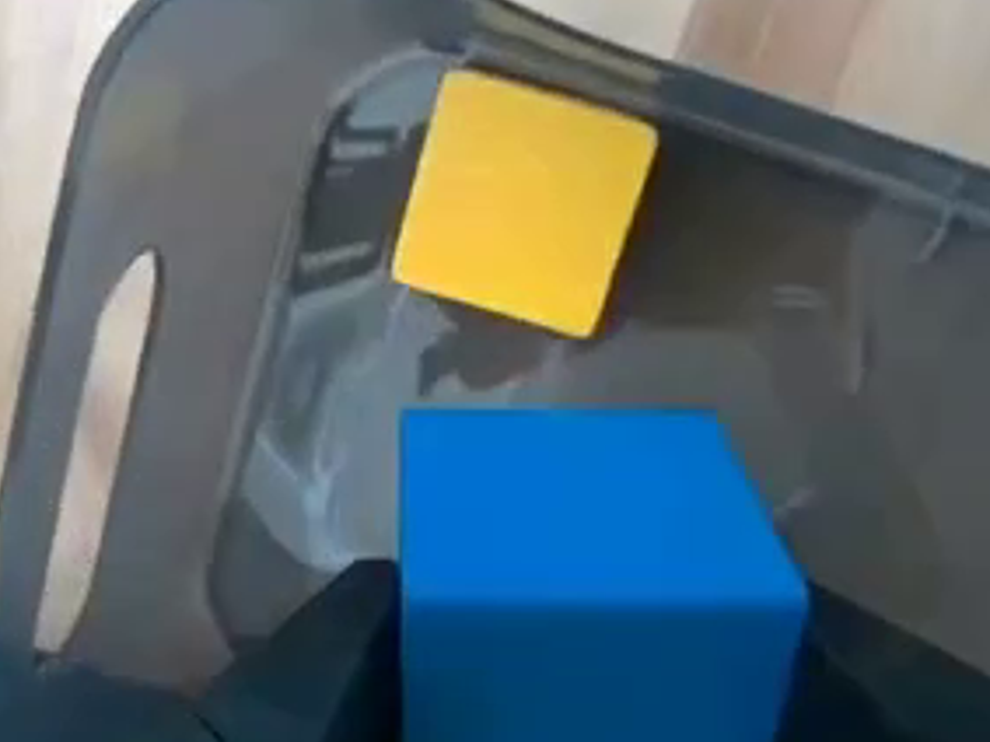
<question>width check, the yellow cube @ [529, 197] vs 2 centimeters: is it wider
True or false?</question>
<answer>true</answer>
<question>What's the depth to the blue cube @ [589, 568]? (Unit: cm) Number only.</question>
<answer>9.0</answer>
<question>What is the depth value of the yellow cube @ [529, 197]? (Unit: cm) Number only.</question>
<answer>15.5</answer>
